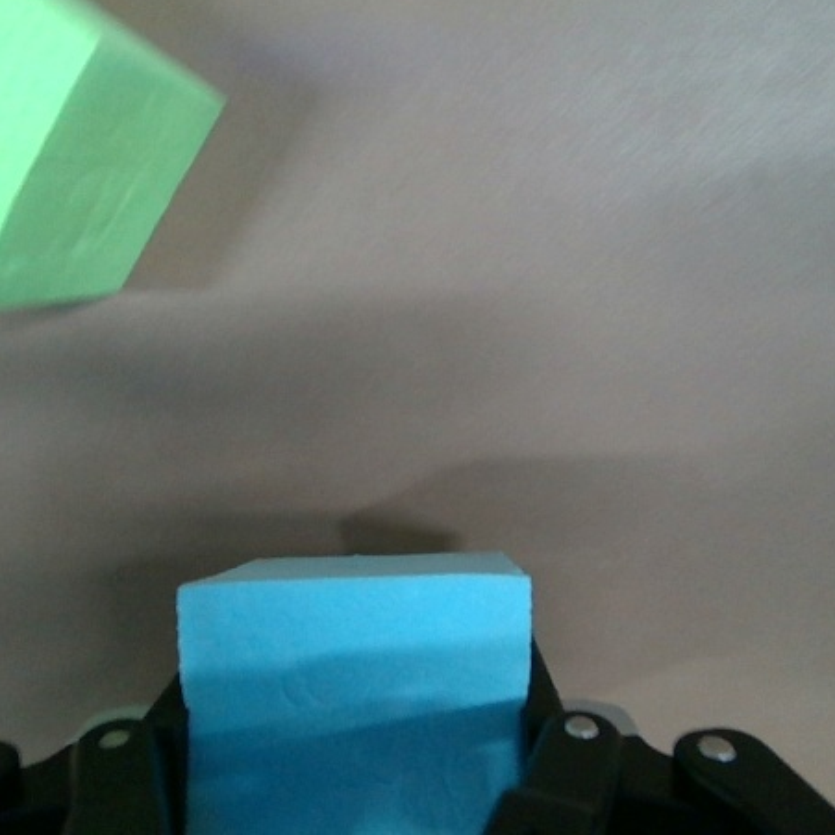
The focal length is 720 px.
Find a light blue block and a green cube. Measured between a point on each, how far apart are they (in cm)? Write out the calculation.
Light blue block: pixel (358, 685), depth ≈ 12.2 cm
Green cube: pixel (12, 141), depth ≈ 12.3 cm
Difference in the image plane ≈ 11.2 cm
Depth difference = 12.3 - 12.2 = 0.1 cm
Straight-line distance = √(difference in the image plane² + depth difference²) = √(11.2² + 0.1²) = 11.2 cm
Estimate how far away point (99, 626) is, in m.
0.225
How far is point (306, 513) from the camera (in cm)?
21.0
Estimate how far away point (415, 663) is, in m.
0.122
